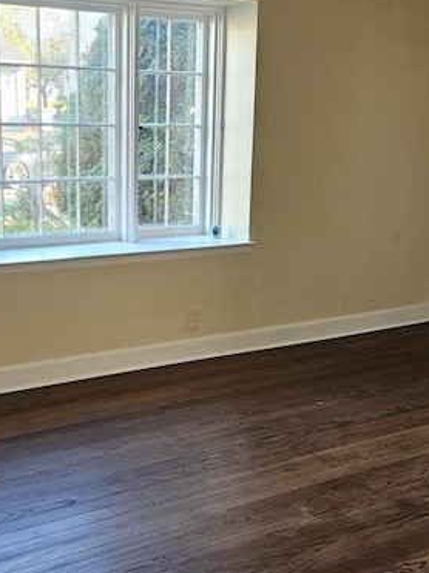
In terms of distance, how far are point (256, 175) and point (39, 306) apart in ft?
5.16

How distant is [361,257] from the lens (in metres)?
5.55

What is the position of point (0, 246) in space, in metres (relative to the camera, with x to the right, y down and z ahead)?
(-1.18, -0.22, 4.36)

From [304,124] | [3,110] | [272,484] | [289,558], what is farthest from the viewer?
[304,124]

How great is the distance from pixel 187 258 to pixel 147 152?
683 mm

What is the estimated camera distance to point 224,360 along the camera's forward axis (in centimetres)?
492

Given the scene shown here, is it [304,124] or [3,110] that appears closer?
[3,110]

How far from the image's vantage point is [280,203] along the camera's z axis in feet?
16.6

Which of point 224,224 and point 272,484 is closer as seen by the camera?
point 272,484

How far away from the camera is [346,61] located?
5.12m

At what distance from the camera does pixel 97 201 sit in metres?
4.67

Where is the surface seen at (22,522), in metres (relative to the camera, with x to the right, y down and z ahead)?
(-0.71, 0.86, 2.92)

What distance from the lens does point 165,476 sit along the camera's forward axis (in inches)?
131

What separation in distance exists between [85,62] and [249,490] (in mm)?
2553

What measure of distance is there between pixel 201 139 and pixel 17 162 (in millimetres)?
1221

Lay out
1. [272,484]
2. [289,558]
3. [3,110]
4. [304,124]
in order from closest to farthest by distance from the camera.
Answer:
1. [289,558]
2. [272,484]
3. [3,110]
4. [304,124]

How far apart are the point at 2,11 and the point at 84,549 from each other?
2804 millimetres

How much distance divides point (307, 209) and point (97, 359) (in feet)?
5.57

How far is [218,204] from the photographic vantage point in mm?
5100

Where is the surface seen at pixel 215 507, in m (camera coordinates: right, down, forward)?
(0.00, 0.84, 3.09)

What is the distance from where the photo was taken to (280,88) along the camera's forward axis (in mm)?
4878

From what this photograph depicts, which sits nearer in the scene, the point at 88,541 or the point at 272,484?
the point at 88,541

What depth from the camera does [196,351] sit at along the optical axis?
490cm
